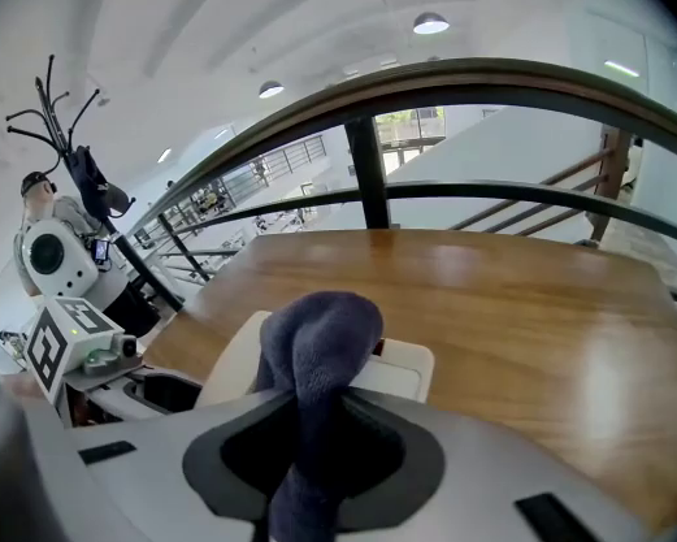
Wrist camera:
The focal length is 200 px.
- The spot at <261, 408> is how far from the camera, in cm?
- approximately 6.6 centimeters
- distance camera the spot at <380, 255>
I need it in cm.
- approximately 35.6 centimeters
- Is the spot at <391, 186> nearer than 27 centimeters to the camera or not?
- no
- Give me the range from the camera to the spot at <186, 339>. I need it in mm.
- approximately 290 millimeters
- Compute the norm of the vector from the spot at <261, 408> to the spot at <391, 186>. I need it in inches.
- approximately 19.2 inches
